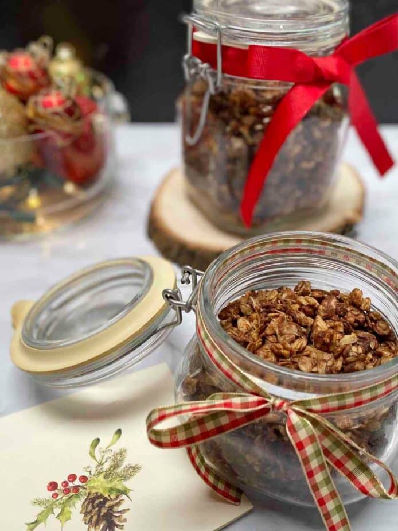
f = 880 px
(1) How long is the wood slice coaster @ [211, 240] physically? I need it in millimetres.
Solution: 144
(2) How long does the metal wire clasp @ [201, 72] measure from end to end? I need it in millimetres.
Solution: 75
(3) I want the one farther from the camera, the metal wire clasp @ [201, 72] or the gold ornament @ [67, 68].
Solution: gold ornament
